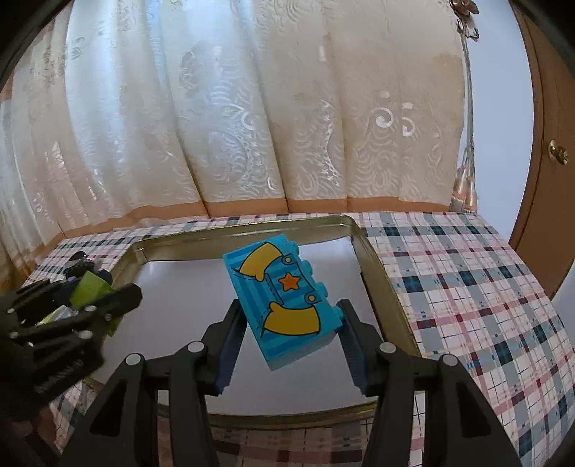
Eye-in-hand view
In this picture, how far from the camera is the point at [209, 155] in cm? Format: JSON
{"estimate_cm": 30.9}
Depth reading at the point at [211, 128] in cm? Format: JSON
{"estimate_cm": 27.8}
How far is the point at [243, 390] from me, looking through this camera in cm? Format: JSON
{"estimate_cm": 14.0}
